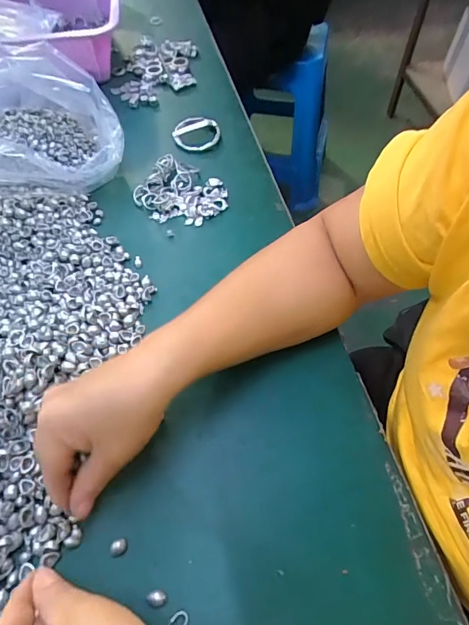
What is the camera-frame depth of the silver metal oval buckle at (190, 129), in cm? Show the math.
Edges: (171, 135), (221, 135)
Physical span across the line of sight ≈ 6.3 cm
Apparent span = 221 - 171 = 50 px
Focal length ≈ 420 px
Distance from the camera = focal length · physical span / apparent span = 420 · 6.3 / 50 = 52.9 cm
